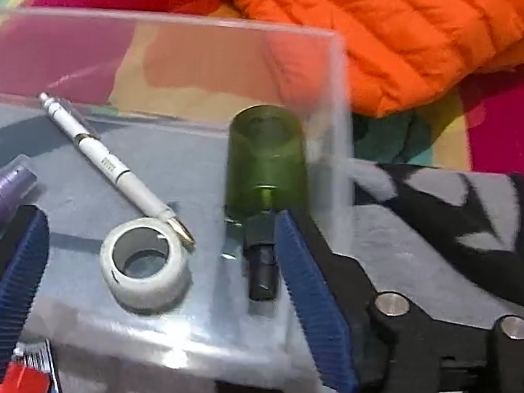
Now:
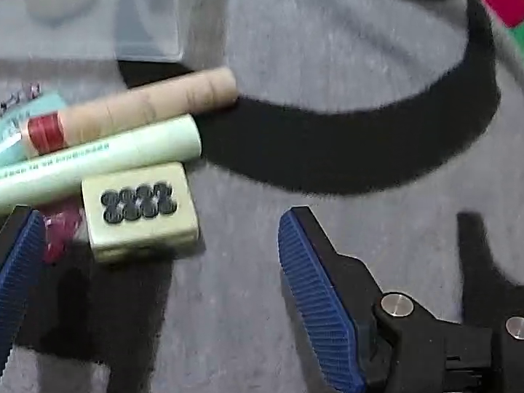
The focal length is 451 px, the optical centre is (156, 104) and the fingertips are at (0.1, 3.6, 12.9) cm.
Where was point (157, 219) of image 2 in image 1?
out of view
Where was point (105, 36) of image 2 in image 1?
[200, 344]
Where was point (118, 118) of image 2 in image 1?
out of view
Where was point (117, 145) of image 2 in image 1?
out of view
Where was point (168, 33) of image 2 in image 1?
[270, 352]
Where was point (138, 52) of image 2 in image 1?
[239, 376]
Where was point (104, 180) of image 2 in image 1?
out of view
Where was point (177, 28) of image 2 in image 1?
[281, 350]
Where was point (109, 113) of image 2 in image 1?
out of view
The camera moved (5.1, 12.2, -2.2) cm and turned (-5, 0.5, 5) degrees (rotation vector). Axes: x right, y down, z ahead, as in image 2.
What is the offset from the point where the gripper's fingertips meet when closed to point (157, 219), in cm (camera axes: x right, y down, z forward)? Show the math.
Match in image 1: out of view, so can't triangulate
Depth by eye: about 13.3 cm
Right of the camera = (x - centre x) * depth / focal length = (157 - 156) * 13.3 / 451 = 0.0 cm
Down from the camera = (y - centre y) * depth / focal length = (219 - 104) * 13.3 / 451 = 3.4 cm
From the fingertips = (right, down, depth) - fingertips = (0.0, 3.4, 13.3) - (0.1, 3.6, 12.9) = (-0.1, -0.2, 0.4) cm
Is that point where the fingertips would close? yes
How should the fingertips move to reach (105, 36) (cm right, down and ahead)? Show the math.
Match in image 1: (200, 344)
Lens distortion: too large to triangulate
Depth by eye: about 19.1 cm
Right of the camera = (x - centre x) * depth / focal length = (105 - 156) * 19.1 / 451 = -2.2 cm
Down from the camera = (y - centre y) * depth / focal length = (36 - 104) * 19.1 / 451 = -2.9 cm
From the fingertips = (right, down, depth) - fingertips = (-2.2, -2.9, 19.1) - (0.1, 3.6, 12.9) = (-2.3, -6.5, 6.2) cm
Is that point where the fingertips would close? no
